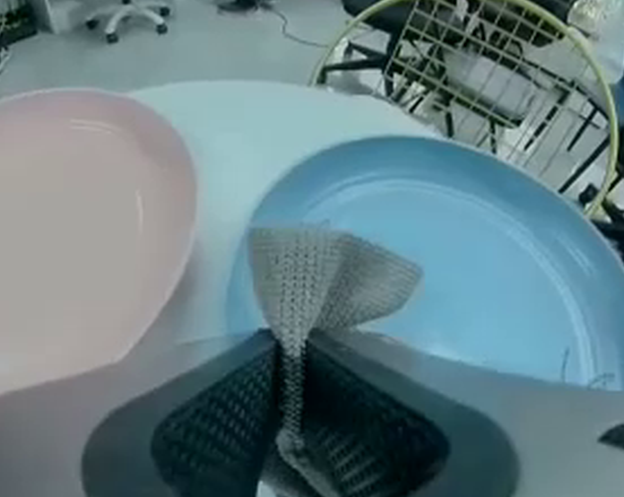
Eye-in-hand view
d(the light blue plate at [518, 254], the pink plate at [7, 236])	13 inches.
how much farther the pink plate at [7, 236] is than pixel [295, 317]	3 inches.
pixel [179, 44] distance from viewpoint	60 inches.
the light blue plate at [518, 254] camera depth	9 inches.
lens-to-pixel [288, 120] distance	11 inches.
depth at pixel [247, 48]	63 inches.
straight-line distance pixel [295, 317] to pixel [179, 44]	76 inches.
